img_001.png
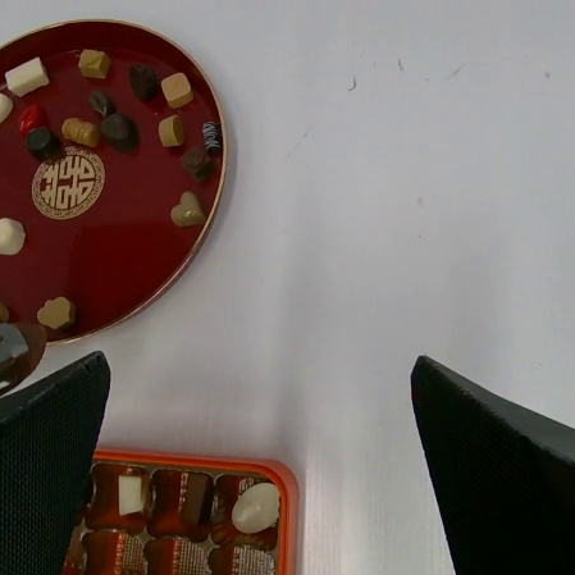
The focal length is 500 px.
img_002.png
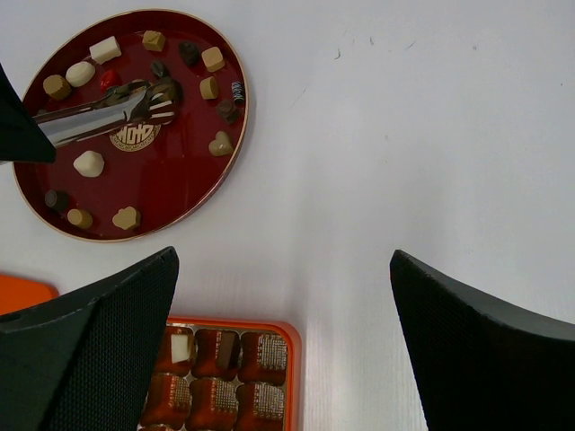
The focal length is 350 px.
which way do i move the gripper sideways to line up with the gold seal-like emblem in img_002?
left
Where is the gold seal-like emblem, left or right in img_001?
left
